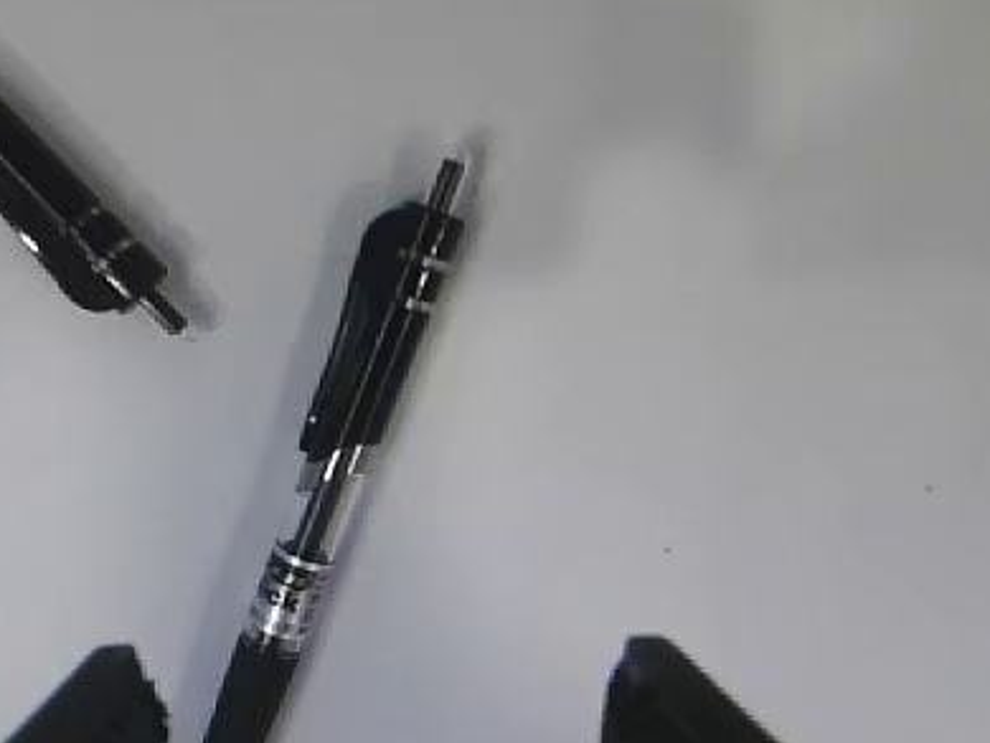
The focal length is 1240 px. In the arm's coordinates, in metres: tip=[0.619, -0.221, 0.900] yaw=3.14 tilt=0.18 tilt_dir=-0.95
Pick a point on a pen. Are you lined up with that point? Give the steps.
Pen: at (407, 249)
Spot straight below the gripper: (421, 391)
Error right in the image ~ -0.002 m
Error up in the image ~ 0.027 m
Image right, in the arm's axes = (cos(yaw), sin(yaw)) = (cos(3.14), sin(3.14)) = (-1.000, 0.002)
Image up, in the arm's axes = (-sin(yaw), cos(yaw)) = (-0.002, -1.000)
Move = error right * image right + error up * image up = -0.002 * (-1.000, 0.002) + 0.027 * (-0.002, -1.000) = (0.002, -0.027) m
New position = tip + move = (0.619, -0.221) + (0.002, -0.027) = (0.621, -0.248) m
Length of the move = sqrt(0.002**2 + (-0.027)**2) = 0.027 m
Lined up (within 0.02 m)? 0.027 >= 0.02, so no
